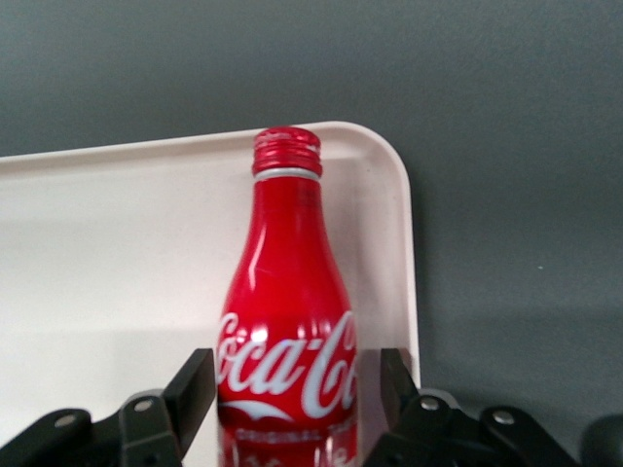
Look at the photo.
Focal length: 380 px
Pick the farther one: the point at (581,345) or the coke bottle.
The point at (581,345).

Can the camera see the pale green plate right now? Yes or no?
No.

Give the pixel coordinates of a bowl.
No bowl in this image.

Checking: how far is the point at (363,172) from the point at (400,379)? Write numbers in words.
One hundred one millimetres.

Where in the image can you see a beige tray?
(117,253)

